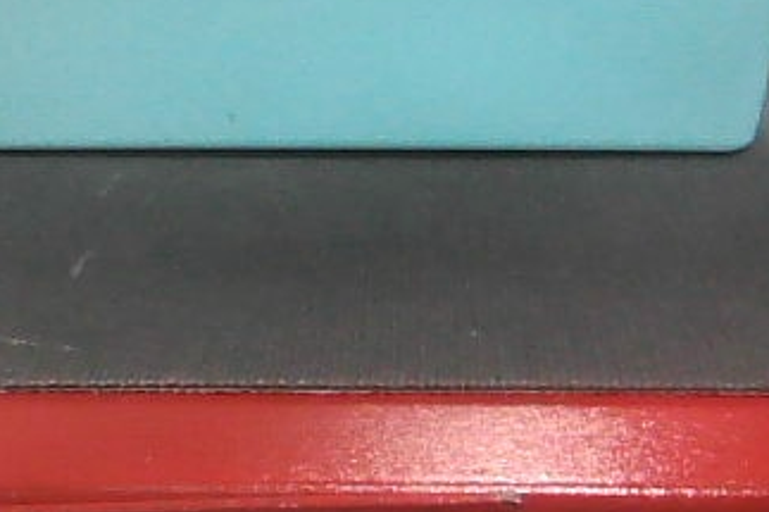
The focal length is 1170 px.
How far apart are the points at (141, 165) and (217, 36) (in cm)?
5.2
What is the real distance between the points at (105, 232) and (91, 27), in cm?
6.7
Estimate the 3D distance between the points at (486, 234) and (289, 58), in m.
0.09
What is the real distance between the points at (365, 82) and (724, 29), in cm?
11.5
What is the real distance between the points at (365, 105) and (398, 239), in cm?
5.5
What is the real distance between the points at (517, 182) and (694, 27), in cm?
7.4
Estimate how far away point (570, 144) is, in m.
0.39
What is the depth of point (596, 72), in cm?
37.5
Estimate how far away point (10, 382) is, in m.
0.29
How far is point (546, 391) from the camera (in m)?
0.28
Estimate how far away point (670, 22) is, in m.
0.37
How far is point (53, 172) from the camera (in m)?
0.39
